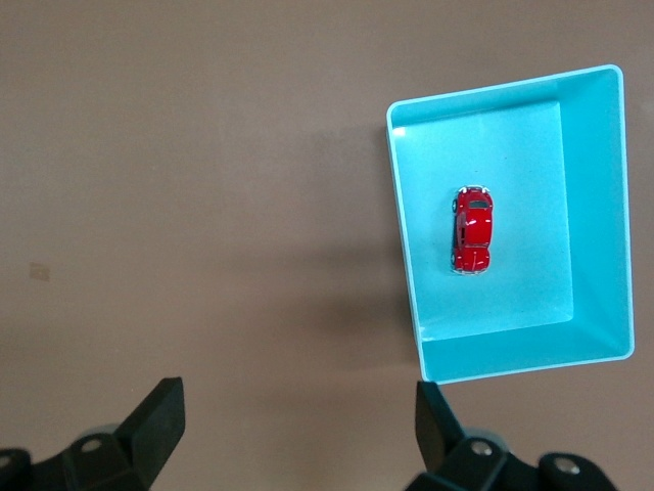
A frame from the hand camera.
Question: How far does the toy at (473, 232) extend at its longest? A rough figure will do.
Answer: approximately 11 cm

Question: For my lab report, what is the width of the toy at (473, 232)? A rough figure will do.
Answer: approximately 4 cm

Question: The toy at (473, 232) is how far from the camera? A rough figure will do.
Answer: approximately 49 cm

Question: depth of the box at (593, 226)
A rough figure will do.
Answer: approximately 47 cm

